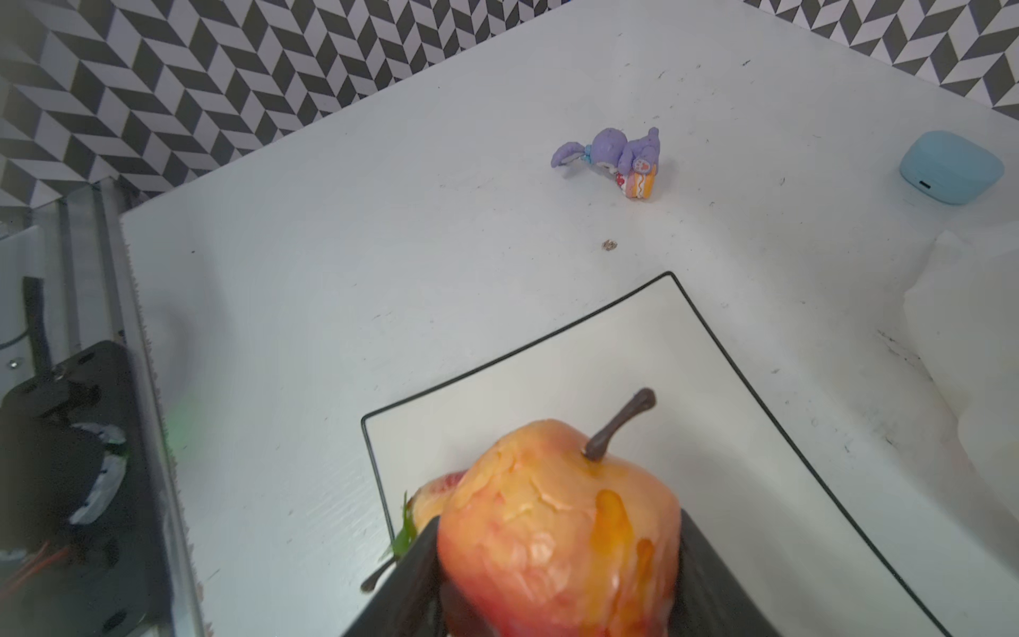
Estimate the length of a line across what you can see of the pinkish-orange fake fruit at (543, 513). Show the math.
True size ~ 5.2 cm
Opposite edges: (442, 513), (679, 513)
Size in the image = 679 - 442 = 237 px
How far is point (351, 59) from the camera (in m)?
0.398
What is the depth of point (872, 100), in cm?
34.2
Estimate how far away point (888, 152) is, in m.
0.306
